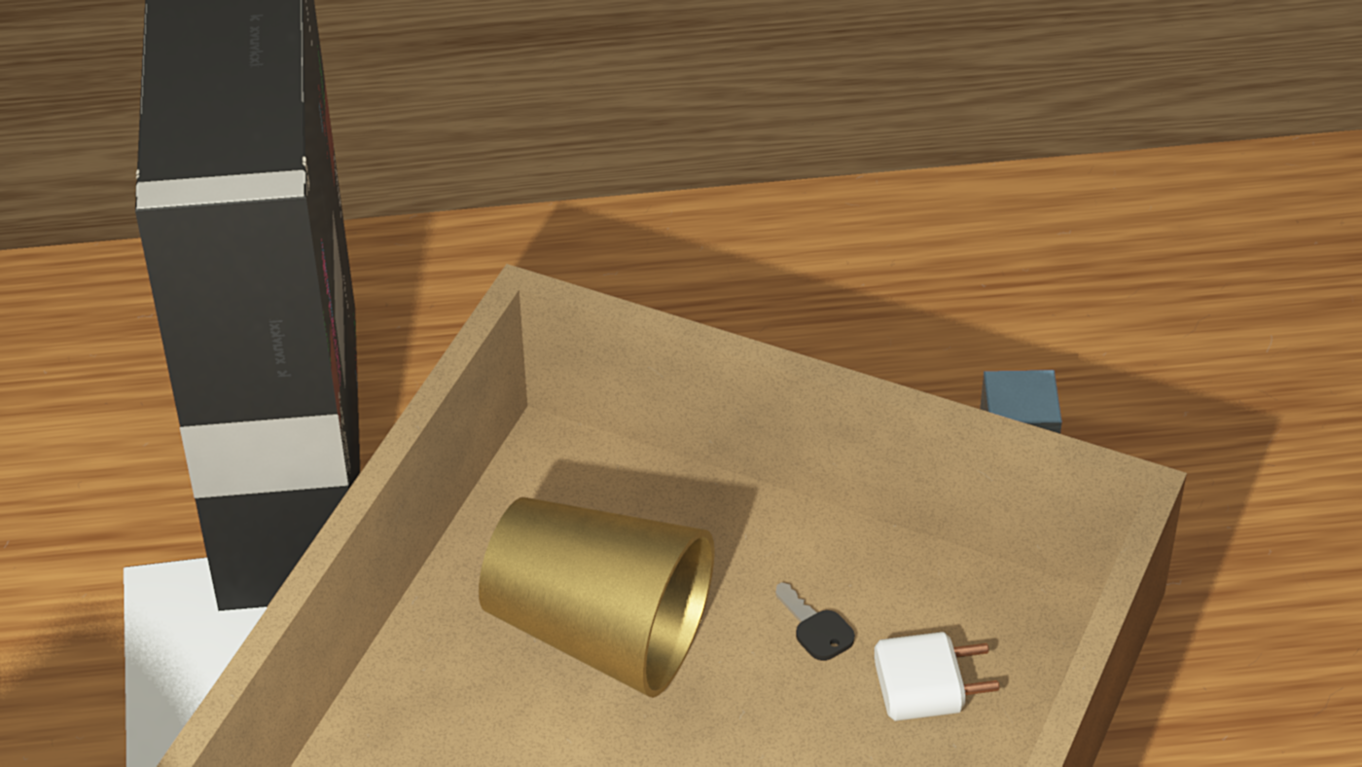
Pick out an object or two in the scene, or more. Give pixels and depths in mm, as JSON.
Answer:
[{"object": "key", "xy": [817, 627], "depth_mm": 1137}, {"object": "plug", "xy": [925, 675], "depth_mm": 1103}]

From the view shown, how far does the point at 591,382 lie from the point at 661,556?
14.1 cm

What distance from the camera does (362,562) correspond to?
1.102 meters

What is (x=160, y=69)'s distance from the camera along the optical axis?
1039 mm

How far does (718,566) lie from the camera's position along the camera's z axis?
116.4cm

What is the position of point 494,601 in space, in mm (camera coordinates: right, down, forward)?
(-74, 86, 1104)

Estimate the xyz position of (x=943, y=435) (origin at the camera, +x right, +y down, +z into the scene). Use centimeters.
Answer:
(10.6, 2.1, 112.8)

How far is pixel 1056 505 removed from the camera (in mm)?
1128

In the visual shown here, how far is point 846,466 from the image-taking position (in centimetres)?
116.6

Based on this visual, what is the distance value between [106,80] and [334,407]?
5.626ft

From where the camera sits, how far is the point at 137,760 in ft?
3.608

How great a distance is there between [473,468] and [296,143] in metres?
0.222

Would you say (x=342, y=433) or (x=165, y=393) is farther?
(x=165, y=393)

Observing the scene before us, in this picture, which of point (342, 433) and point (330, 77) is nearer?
point (342, 433)

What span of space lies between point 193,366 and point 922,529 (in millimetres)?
319

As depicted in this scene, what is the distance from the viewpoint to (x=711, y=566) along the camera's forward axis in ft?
3.696

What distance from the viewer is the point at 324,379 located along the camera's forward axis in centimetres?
105.8

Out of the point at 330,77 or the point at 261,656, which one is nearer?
the point at 261,656
